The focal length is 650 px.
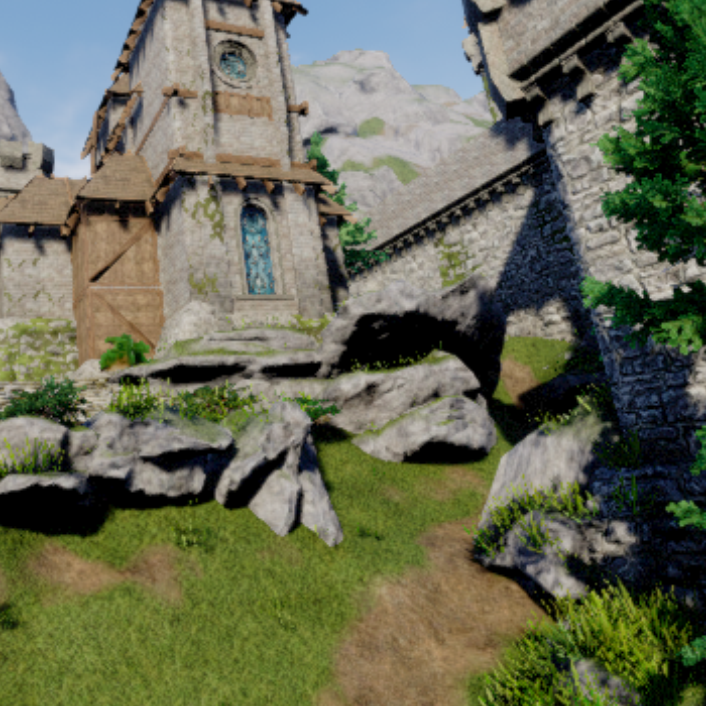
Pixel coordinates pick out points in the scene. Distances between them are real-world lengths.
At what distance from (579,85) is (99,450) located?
39.5 feet

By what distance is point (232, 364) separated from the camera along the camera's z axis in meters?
21.0

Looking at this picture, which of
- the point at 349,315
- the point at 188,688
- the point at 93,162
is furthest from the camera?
the point at 93,162

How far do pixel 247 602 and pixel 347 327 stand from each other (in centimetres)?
1097

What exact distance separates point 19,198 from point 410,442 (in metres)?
19.8

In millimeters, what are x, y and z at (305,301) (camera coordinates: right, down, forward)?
(-1939, -2110, 25261)

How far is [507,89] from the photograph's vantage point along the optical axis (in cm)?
1404

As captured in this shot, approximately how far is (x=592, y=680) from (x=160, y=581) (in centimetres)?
693

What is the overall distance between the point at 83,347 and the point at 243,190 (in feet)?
29.2

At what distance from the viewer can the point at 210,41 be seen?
1004 inches

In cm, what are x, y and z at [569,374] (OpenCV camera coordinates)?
(777, 57, 2578)

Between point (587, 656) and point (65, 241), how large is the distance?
956 inches

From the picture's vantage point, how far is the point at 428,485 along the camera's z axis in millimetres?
18670

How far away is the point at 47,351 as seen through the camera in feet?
81.3

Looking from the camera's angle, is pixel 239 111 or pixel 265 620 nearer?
pixel 265 620

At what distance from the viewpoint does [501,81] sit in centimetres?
1408

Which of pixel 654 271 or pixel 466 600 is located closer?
pixel 654 271

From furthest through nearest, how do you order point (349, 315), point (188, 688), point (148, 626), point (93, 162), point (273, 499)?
point (93, 162)
point (349, 315)
point (273, 499)
point (148, 626)
point (188, 688)

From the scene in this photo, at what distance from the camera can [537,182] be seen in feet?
100

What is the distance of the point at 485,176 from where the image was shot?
3269cm

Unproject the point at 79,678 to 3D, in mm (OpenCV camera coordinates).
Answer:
(-4177, 4885, 9873)

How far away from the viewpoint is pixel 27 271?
996 inches

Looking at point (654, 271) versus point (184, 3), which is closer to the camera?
point (654, 271)
